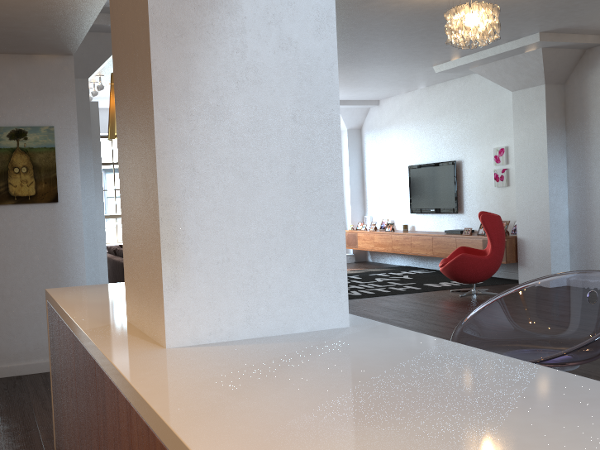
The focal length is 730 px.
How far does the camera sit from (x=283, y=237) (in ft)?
7.41

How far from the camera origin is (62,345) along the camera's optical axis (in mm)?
3165

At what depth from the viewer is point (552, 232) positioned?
942cm

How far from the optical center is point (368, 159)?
46.0 feet

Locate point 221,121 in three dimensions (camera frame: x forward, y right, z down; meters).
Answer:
(2.17, -0.23, -0.31)

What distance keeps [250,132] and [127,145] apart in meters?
0.50

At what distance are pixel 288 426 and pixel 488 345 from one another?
112 cm

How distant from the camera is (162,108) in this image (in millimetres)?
2094

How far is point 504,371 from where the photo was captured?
5.60ft

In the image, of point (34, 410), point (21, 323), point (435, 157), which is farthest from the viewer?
point (435, 157)

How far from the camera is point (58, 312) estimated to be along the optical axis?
3234 millimetres

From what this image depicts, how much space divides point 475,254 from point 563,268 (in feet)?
3.58

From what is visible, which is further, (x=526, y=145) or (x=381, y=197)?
(x=381, y=197)

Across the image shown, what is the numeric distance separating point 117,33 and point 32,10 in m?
2.22

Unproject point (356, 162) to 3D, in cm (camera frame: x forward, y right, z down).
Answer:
(1417, 108, -120)

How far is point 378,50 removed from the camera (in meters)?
8.81

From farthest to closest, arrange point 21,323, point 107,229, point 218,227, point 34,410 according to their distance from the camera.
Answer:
1. point 107,229
2. point 21,323
3. point 34,410
4. point 218,227

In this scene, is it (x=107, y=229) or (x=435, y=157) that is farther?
(x=107, y=229)

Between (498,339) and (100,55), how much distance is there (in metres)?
5.55

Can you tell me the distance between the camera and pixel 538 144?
31.2ft

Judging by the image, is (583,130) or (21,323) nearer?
(21,323)

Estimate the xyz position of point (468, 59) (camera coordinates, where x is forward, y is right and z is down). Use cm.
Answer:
(954, 214, -212)

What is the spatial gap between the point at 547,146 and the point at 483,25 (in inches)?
149
